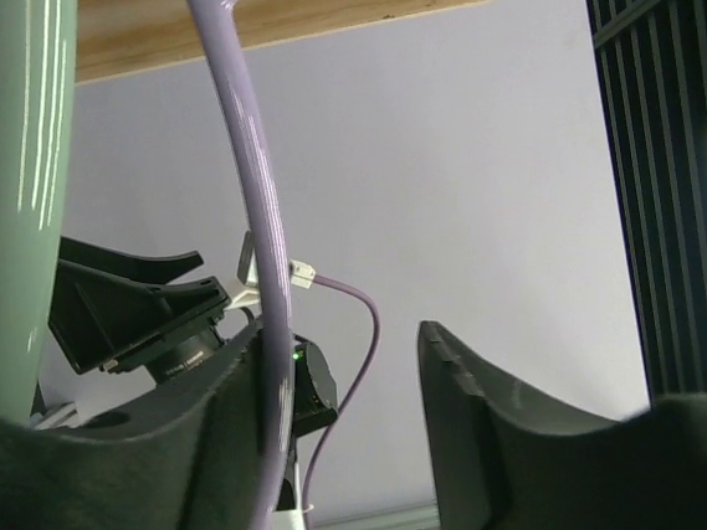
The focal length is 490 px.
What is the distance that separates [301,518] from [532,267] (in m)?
0.514

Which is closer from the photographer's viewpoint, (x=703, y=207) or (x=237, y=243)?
(x=237, y=243)

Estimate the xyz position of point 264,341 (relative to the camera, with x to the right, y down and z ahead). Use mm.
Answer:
(-21, 18, 116)

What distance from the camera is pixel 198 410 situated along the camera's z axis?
79 millimetres

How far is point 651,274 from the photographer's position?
2.587 metres

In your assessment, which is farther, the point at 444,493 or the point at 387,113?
the point at 387,113

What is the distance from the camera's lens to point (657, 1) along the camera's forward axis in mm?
2254

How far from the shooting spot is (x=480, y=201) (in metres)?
0.767

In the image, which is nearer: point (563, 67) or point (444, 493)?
point (444, 493)

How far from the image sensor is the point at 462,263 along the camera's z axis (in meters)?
0.773

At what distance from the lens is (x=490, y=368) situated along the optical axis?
104 millimetres

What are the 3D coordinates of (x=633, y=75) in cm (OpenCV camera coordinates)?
(146.1, -99.4, 251.3)

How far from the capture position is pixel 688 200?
7.607 feet

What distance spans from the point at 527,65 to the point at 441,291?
0.377 meters

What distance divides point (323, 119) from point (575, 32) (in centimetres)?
41.5

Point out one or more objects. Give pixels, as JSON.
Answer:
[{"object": "lilac plastic hanger", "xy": [267, 217]}]

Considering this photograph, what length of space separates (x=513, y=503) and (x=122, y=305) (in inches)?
11.73

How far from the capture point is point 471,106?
0.757 metres
